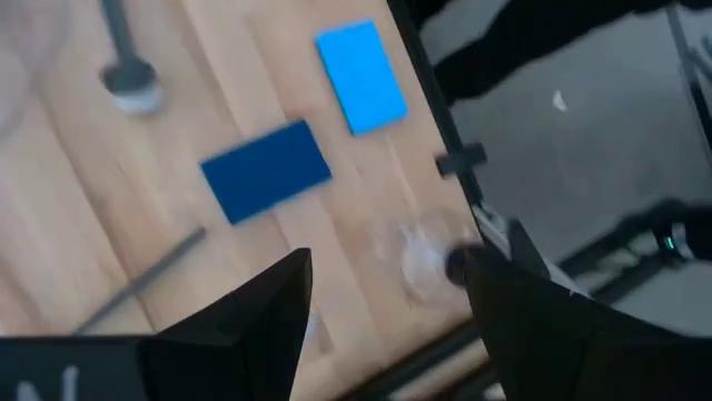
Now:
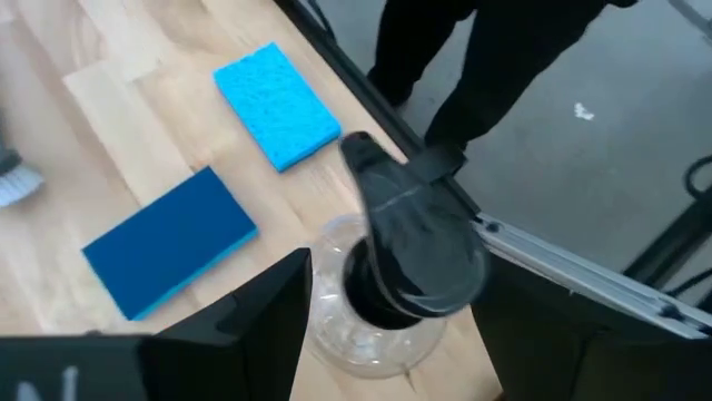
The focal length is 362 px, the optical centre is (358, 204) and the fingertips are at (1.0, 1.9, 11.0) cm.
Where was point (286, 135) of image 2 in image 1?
[364, 106]
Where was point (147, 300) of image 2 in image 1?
[245, 213]
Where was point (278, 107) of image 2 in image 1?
[363, 81]
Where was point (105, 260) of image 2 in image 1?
[217, 176]
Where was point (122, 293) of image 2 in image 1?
[228, 204]
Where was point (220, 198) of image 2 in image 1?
[308, 149]
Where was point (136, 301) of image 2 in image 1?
[237, 212]
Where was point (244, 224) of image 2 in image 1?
[321, 173]
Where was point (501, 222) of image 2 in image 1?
[495, 213]
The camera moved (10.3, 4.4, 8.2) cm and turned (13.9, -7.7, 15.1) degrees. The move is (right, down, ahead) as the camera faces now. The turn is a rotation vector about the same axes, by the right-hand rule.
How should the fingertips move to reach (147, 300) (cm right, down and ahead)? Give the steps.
In image 1: (245, 213)
Lens distortion: small
With the camera's turn undone = (245, 213) rotated by (-13.9, 7.7, -15.1) degrees = (310, 324)
Parallax in x = 310 − 147 = 163 px
Pixels from centre = 310 − 358 = -48 px
Depth = (focal length × move right − pixels from centre × move ahead) / parallax = (362 × 10.3 − (-48) × 8.2) / 163 = (3728.6 − (-393.6)) / 163 = 4122.2 / 163 = 25.3 cm
Right of the camera ≈ -15.0 cm
Down from the camera ≈ 6.8 cm
From the fingertips = (right, down, depth) − fingertips = (-15.0, 6.8, 25.3) − (1.0, 1.9, 11.0) = (-16.0, 4.9, 14.3) cm
Would the fingertips close on that exact spot? no
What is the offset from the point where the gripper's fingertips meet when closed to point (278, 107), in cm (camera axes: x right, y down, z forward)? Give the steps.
In image 1: (363, 81)
Lens distortion: small
With the camera's turn undone = (363, 81) rotated by (-13.9, 7.7, -15.1) degrees = (391, 168)
Parallax in x = 391 − 278 = 113 px
Pixels from centre = 391 − 358 = 33 px
Depth = (focal length × move right − pixels from centre × move ahead) / parallax = (362 × 10.3 − 33 × 8.2) / 113 = (3728.6 − 270.6) / 113 = 3458 / 113 = 30.6 cm
Right of the camera = (x − centre x) × depth / focal length = (278 − 358) × 30.6 / 362 = -6.8 cm
Down from the camera = (y − centre y) × depth / focal length = (107 − 204) × 30.6 / 362 = -8.2 cm
From the fingertips = (right, down, depth) − fingertips = (-6.8, -8.2, 30.6) − (1.0, 1.9, 11.0) = (-7.8, -10.1, 19.6) cm
Would the fingertips close on that exact spot? no
